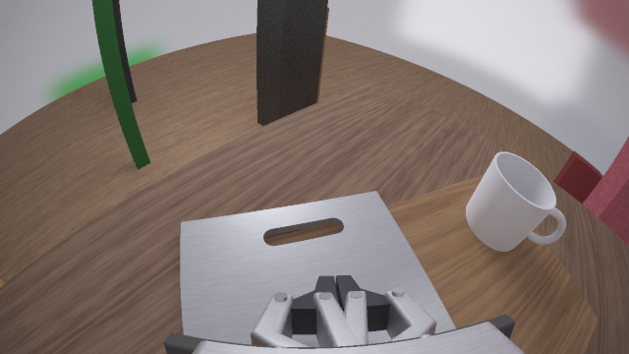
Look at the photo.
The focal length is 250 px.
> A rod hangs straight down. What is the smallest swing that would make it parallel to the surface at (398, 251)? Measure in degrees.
90
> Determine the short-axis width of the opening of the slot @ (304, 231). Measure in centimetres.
2
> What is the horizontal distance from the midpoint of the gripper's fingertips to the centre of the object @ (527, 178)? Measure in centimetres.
24
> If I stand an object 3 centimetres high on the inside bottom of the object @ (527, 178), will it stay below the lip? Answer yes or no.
yes
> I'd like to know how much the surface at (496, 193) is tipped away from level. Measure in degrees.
89
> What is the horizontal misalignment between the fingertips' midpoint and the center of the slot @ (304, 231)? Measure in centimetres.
9
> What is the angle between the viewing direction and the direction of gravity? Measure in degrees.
48
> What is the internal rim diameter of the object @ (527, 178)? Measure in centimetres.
8
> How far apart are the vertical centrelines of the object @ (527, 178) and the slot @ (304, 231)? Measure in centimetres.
23
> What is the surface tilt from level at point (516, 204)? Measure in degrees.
90
